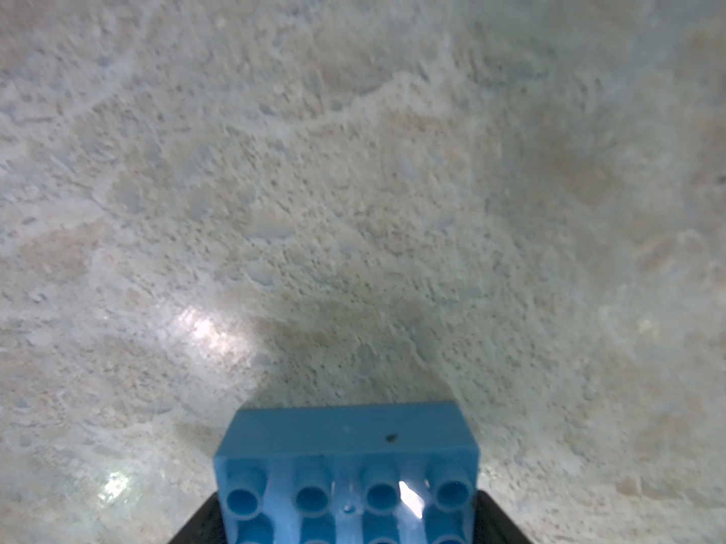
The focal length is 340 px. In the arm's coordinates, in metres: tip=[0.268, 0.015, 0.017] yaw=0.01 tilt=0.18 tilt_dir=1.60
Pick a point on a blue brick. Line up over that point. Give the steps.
Blue brick: at (347, 489)
Going straight down, the gripper lands at: (348, 503)
Error right in the image ≈ 0.000 m
Error up in the image ≈ 0.014 m
Image right, in the arm's axes = (cos(yaw), sin(yaw)) = (cos(0.01), sin(0.01)) = (1.000, 0.010)
Image up, in the arm's axes = (-sin(yaw), cos(yaw)) = (-0.010, 1.000)
Move = error right × image right + error up × image up = 0.000 × (1.000, 0.010) + 0.014 × (-0.010, 1.000) = (0.000, 0.014) m
Goal = tip + move = (0.268, 0.015) + (0.000, 0.014) = (0.268, 0.029) m
Length of the move = √(0.000² + 0.014²) = 0.014 m
Lined up already (within 0.02 m)? 0.014 < 0.02, so yes
